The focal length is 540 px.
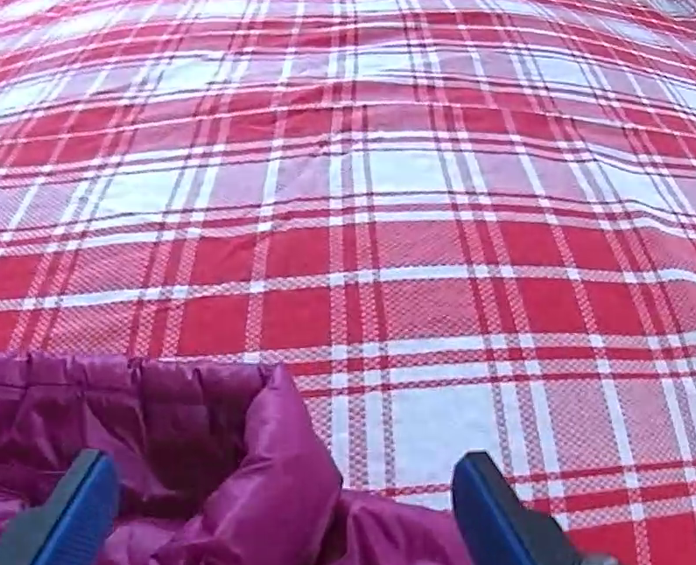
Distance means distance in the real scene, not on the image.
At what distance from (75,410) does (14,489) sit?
46 millimetres

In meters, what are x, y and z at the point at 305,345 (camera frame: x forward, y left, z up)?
(0.239, 0.019, -0.028)

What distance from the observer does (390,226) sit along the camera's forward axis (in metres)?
0.287

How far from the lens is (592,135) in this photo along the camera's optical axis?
0.366 meters

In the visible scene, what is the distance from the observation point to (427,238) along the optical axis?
28.3 cm

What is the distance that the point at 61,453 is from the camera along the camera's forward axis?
183 millimetres

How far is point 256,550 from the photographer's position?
4.73 inches

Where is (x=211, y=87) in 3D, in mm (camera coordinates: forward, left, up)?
(398, 105, 157)

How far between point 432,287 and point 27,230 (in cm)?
24.2

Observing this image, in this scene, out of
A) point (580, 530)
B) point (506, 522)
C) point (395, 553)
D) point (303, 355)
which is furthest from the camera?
point (303, 355)

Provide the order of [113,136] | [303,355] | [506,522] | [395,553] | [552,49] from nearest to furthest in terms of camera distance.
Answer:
[506,522] < [395,553] < [303,355] < [113,136] < [552,49]

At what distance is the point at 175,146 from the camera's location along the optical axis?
343mm

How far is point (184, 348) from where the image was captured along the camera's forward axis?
0.237m

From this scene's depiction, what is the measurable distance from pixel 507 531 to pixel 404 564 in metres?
0.074

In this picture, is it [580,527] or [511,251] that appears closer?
[580,527]

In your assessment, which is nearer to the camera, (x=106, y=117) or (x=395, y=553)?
(x=395, y=553)

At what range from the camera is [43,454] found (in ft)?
0.599

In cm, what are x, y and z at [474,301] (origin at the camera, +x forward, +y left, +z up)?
(25.5, -6.1, -0.9)

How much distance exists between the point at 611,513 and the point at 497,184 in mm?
200

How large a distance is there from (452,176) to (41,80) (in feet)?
1.267

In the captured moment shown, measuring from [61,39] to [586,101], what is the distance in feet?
1.746

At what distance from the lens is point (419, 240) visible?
0.282 m
